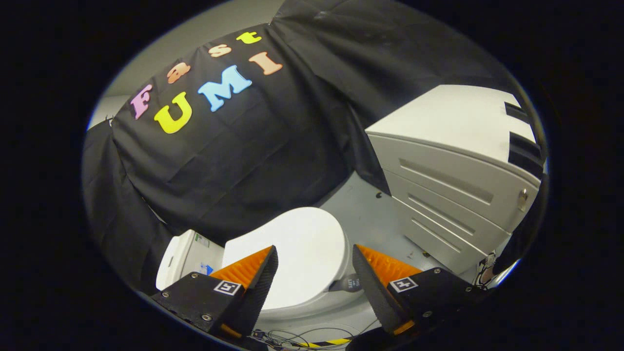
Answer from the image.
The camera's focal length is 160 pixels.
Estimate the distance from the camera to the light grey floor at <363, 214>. 0.890 meters.
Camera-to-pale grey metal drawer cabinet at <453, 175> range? 0.190 meters.
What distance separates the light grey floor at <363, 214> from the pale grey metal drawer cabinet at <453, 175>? 0.739 meters.
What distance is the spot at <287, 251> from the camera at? 0.347 meters.
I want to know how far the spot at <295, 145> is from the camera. 1.089 meters.
